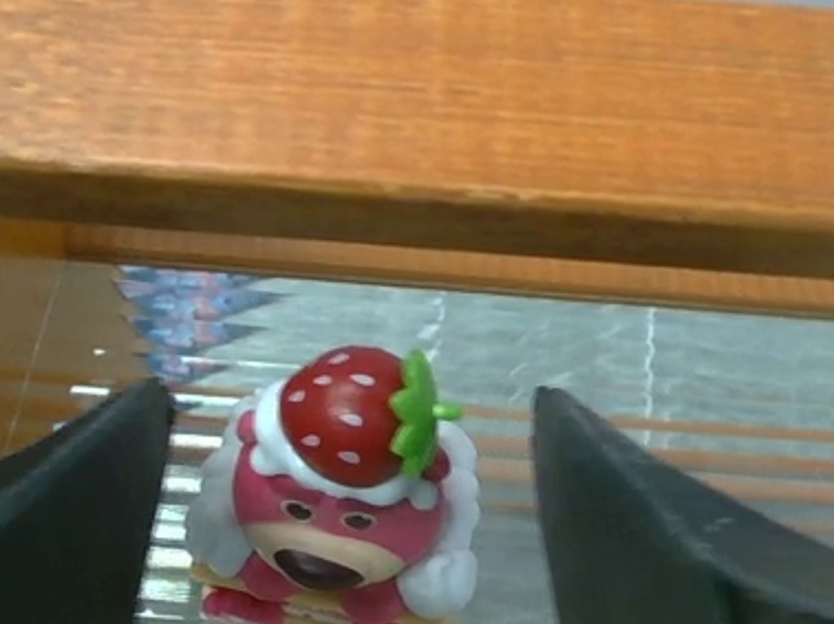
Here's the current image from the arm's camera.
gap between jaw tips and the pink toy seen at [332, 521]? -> About 2.3 cm straight-line.
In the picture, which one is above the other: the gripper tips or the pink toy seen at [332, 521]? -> In the picture, the gripper tips are above the pink toy seen at [332, 521].
